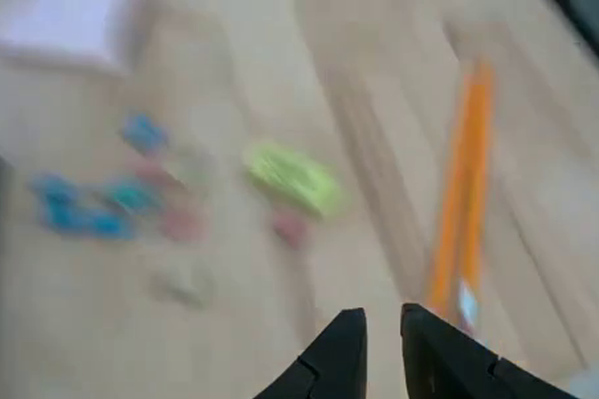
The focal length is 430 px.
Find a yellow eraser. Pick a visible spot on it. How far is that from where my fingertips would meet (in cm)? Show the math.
Where the fingertips would meet: pixel (379, 318), depth ≈ 11.0 cm
Yellow eraser: pixel (281, 167), depth ≈ 22.1 cm
Ahead = object depth − fingertip depth = 22.1 − 11.0 = 11.1 cm
Right of the fingertips ≈ -4.0 cm
Down from the fingertips ≈ -5.8 cm
Distance = √(ahead² + right² + down²) = √(11.1² + (-4.0)² + (-5.8)²) = 13.1 cm
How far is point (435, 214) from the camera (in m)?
0.216
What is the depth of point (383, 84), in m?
0.253
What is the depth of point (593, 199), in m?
0.226
